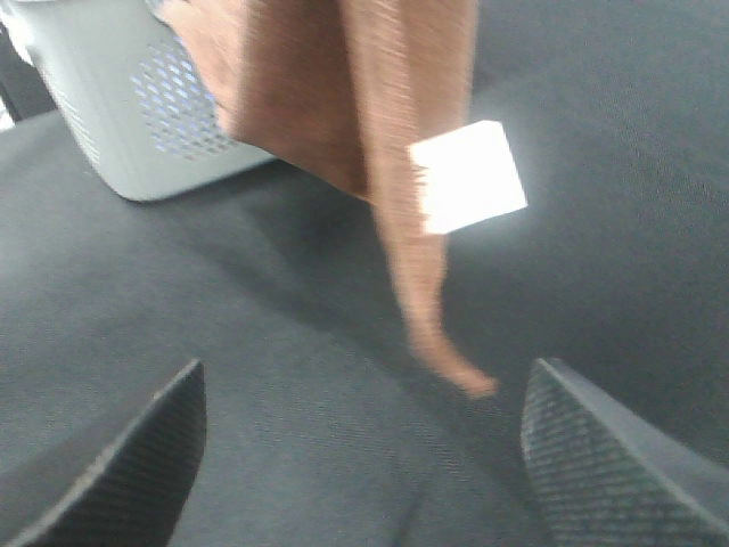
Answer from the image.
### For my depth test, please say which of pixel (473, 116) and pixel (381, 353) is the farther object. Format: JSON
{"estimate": "pixel (473, 116)"}

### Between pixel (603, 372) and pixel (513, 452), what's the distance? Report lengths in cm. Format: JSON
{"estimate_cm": 6.3}

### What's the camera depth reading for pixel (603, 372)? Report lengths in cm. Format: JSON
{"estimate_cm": 28.2}

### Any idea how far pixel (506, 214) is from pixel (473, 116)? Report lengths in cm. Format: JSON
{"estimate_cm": 9.2}

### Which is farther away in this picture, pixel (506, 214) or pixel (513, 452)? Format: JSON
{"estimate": "pixel (506, 214)"}

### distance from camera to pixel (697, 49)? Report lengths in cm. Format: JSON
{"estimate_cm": 43.1}

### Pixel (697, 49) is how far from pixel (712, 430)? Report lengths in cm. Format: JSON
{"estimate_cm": 30.2}

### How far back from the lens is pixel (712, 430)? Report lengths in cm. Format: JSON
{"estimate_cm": 26.3}

